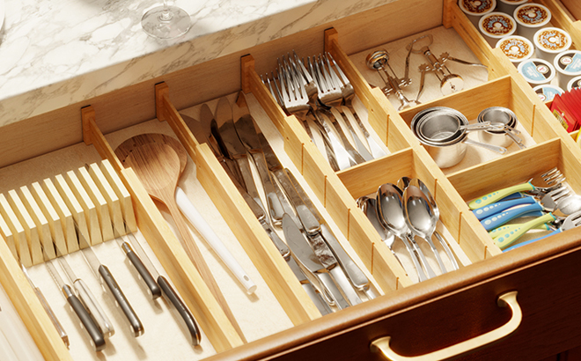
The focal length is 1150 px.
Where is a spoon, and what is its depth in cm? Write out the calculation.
Position in the image: (163, 190)
Opposite edges: (143, 144), (242, 338)
Span in the image = √((242 − 143)² + (338 − 144)²) = 218 px
Real span ≈ 28.5 cm
Depth = focal length × real span ÷ span in the image = 1150 × 28.5 ÷ 218 = 150.3 cm
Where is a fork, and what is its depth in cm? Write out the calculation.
Position in the image: (311, 103)
Opposite edges: (283, 57), (348, 167)
Span in the image = √((348 − 283)² + (167 − 57)²) = 128 px
Real span ≈ 17.8 cm
Depth = focal length × real span ÷ span in the image = 1150 × 17.8 ÷ 128 = 159.9 cm
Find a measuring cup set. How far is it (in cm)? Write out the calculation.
Position in the image: (457, 129)
Opposite edges: (414, 134), (518, 130)
Span in the image = √((518 − 414)² + (134 − 130)²) = 104 px
Real span ≈ 14.1 cm
Depth = focal length × real span ÷ span in the image = 1150 × 14.1 ÷ 104 = 155.9 cm
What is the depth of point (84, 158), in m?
1.560
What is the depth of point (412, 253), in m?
1.467
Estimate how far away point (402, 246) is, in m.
1.489
